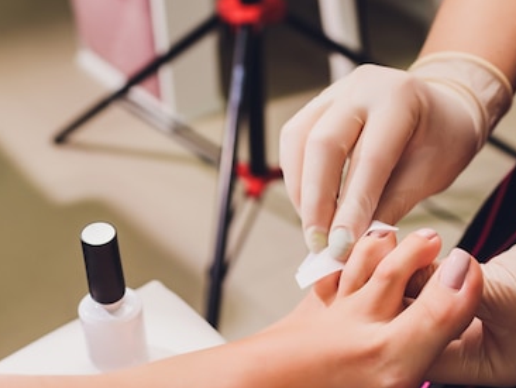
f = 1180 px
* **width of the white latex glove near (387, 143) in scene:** 3.1 inches
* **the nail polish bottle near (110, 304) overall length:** 3.0 inches
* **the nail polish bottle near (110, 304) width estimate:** 1.2 inches
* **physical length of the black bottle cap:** 1.6 inches
